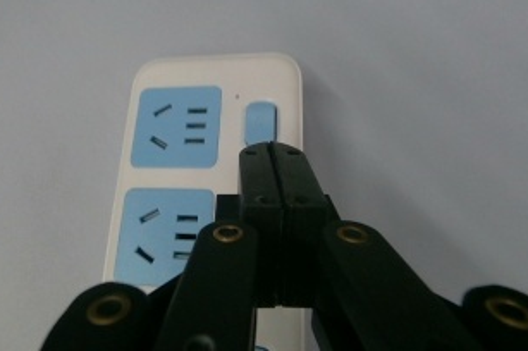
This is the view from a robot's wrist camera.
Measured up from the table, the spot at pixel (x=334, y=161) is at 0mm.
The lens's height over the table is 159mm.
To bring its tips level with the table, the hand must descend 51mm.
